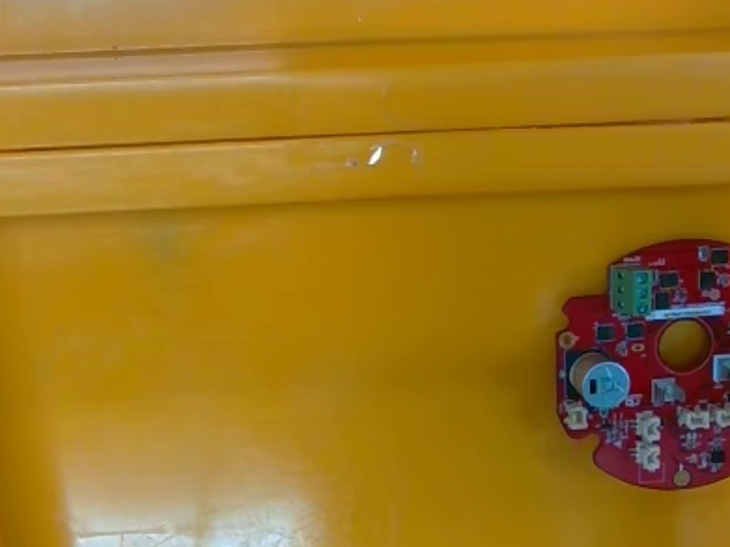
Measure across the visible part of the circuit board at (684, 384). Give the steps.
True size ≈ 9.0 cm
Edge pixels: (677, 239), (689, 487)
Apparent size = √((689 - 677)² + (487 - 239)²) = 248 px
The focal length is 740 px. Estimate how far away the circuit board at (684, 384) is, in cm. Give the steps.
Depth = focal length · true size / apparent size = 740 · 9.0 / 248 = 26.9 cm
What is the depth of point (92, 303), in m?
0.248
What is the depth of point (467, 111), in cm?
17.1
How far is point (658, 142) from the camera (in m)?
0.175
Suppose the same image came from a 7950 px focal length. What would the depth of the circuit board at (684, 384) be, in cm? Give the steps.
Depth = focal length · true size / apparent size = 7950 · 9.0 / 248 = 288.5 cm
